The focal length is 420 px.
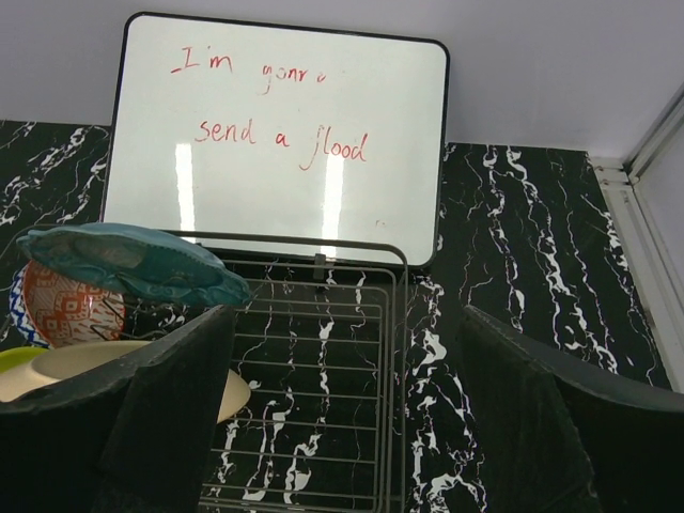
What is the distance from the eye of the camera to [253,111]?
20.66 inches

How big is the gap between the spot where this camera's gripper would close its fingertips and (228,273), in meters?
0.240

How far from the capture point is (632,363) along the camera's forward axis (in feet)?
1.532

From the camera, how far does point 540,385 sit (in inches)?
3.29

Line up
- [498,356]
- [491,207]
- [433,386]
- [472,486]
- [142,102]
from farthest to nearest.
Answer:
[491,207] > [142,102] > [433,386] > [472,486] > [498,356]

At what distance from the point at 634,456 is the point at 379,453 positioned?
39.2 cm

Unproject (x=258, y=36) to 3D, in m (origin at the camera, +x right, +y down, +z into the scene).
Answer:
(-0.113, -0.287, 0.531)

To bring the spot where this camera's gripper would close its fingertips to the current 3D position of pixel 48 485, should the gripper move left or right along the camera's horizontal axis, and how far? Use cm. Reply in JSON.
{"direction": "left", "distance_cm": 4.1}

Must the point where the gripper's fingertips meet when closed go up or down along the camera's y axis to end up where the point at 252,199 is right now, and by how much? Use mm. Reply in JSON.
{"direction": "up", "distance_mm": 95}

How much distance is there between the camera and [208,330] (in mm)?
122

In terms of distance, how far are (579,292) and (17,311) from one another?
60.6 centimetres

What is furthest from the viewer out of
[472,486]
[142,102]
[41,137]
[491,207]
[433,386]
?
[41,137]

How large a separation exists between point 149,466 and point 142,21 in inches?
23.70

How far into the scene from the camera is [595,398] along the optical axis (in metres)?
0.068

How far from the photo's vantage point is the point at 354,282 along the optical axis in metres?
0.526

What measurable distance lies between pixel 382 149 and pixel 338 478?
14.79 inches

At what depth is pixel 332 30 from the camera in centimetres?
53.5

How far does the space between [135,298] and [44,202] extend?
258mm

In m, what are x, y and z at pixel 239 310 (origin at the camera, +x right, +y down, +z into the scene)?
(-0.127, 0.059, 0.498)

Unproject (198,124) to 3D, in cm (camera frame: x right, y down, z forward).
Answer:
(-18.5, -17.1, 52.2)

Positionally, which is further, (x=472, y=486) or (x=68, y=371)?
(x=472, y=486)

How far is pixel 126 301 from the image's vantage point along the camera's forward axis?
494 mm

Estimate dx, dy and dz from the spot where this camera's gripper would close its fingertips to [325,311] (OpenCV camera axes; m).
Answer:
(-0.023, 0.041, 0.354)

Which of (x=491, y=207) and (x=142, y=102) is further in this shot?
(x=491, y=207)

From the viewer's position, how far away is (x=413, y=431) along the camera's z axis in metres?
0.428

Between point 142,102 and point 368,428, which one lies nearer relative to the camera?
point 368,428

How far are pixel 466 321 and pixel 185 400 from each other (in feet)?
0.284
